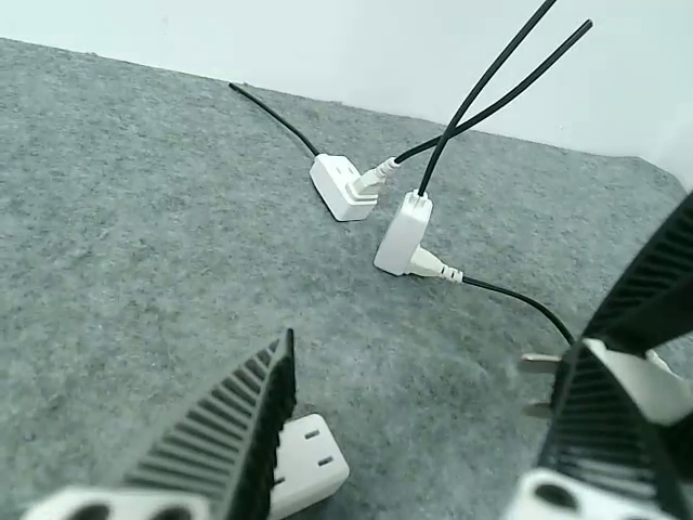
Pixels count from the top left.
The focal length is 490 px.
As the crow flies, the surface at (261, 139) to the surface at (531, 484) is 14.0 inches.
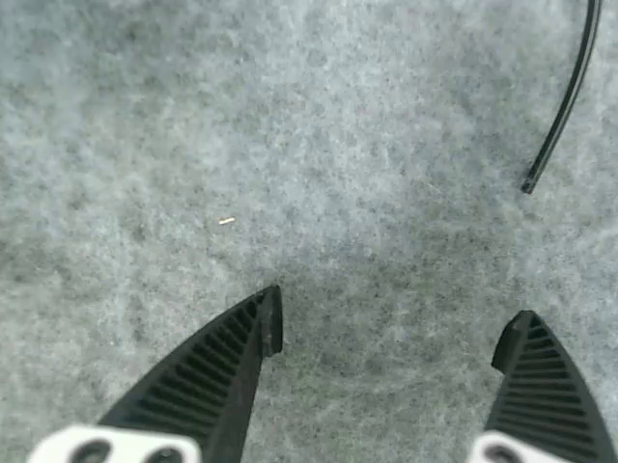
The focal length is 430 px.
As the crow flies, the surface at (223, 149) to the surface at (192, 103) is 0.6 inches.
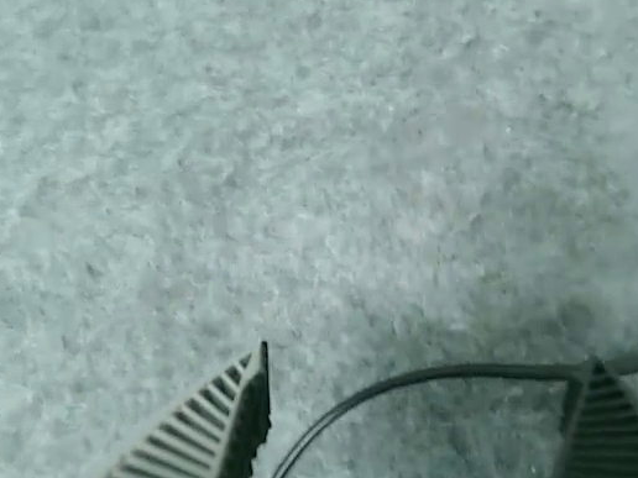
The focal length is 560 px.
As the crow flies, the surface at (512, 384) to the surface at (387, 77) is 5.1 inches.
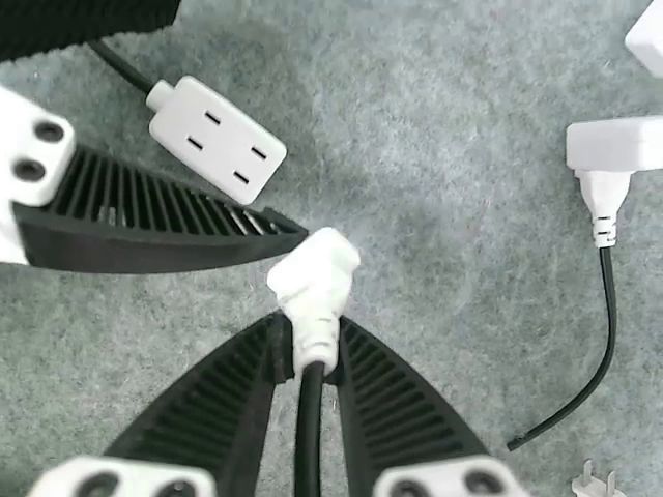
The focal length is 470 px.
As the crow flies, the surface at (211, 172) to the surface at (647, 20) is 8.0 inches.
